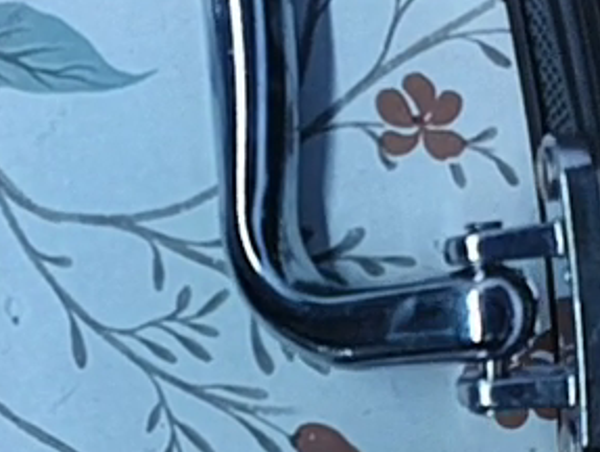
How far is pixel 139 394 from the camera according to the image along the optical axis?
0.316 feet

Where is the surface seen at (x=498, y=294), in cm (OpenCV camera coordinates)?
(2.0, 0.6, 6.9)

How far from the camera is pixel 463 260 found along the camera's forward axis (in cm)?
6.9

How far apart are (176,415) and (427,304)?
43mm

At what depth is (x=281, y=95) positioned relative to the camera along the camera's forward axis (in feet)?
0.29

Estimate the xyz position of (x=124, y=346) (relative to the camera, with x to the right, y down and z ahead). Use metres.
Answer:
(-0.025, 0.017, 0.097)

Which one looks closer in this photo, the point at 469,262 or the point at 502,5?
the point at 469,262

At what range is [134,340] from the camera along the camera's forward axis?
9.7cm

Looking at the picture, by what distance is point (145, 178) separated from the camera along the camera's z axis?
9.9cm

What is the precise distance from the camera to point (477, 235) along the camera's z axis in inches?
2.72

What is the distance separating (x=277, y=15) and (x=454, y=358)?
0.05m

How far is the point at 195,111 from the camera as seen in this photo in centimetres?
9.9

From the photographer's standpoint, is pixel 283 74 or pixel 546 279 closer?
pixel 546 279

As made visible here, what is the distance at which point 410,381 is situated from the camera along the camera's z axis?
0.09m

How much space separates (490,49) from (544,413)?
51mm

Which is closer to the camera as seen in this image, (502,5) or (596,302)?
(596,302)

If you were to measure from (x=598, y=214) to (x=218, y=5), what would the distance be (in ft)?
0.18

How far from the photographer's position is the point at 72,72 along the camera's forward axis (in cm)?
10.1

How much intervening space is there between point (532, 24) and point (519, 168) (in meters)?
0.02

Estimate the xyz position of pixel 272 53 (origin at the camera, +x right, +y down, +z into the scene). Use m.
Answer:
(-0.003, -0.022, 0.089)

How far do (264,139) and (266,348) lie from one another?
0.092ft
